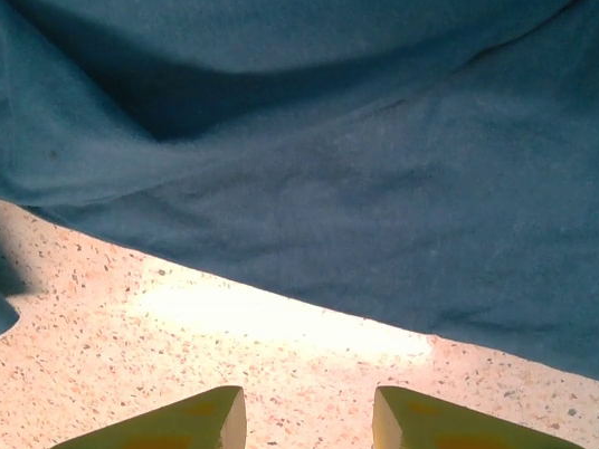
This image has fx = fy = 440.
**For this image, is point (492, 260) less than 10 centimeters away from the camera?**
nope

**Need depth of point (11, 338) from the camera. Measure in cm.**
The distance between the lens and point (11, 338) is 24.8 centimeters.

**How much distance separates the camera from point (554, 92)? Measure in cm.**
In this image, the depth of point (554, 92) is roughly 16.0 centimeters.

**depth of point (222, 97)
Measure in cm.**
The estimated depth of point (222, 97) from the camera is 18.5 centimeters.

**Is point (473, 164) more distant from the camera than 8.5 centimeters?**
yep

